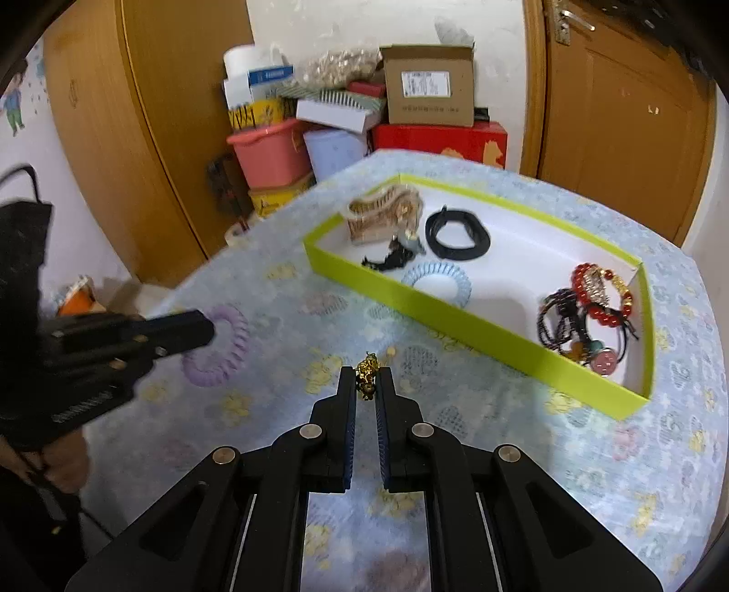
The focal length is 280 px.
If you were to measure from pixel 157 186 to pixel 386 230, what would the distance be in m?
0.732

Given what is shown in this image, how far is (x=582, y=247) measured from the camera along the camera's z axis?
0.198 metres

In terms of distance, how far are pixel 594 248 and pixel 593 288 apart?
1.82 inches

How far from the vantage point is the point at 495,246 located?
0.234 m

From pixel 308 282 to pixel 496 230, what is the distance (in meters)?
0.188

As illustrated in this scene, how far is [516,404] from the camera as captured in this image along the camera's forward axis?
0.464 feet

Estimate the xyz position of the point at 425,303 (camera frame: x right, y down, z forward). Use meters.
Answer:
(0.039, -0.001, 0.171)

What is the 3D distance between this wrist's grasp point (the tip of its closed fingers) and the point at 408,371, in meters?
0.047

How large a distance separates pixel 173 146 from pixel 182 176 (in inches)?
3.88

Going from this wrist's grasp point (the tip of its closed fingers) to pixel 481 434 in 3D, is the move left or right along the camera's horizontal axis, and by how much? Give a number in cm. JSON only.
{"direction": "right", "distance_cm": 6.5}

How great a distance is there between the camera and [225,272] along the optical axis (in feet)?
0.864

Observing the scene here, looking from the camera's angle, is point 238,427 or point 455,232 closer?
point 238,427

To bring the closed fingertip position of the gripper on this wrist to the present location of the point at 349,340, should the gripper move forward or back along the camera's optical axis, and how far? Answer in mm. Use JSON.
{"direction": "forward", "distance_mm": 60}

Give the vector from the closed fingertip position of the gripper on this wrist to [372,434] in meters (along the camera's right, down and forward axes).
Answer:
(0.004, 0.035, 0.015)

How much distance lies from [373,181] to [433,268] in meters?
0.200

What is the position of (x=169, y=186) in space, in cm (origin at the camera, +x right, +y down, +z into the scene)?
(-53.7, -33.0, 59.3)

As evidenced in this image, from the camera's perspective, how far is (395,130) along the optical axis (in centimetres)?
68.4

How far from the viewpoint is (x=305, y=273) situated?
24.3 cm

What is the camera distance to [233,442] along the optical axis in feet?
0.481

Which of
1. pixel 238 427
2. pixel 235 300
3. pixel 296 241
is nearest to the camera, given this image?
pixel 238 427

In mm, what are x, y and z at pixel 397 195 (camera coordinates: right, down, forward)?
(31, -99, 237)

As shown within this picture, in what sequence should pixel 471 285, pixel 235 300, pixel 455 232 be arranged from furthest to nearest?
pixel 455 232 > pixel 235 300 > pixel 471 285

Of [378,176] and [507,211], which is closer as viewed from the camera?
[507,211]

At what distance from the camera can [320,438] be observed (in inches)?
2.85

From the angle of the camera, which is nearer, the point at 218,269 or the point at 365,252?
the point at 365,252

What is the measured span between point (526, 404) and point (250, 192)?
3.122 ft

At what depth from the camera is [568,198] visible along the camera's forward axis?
29.1 cm
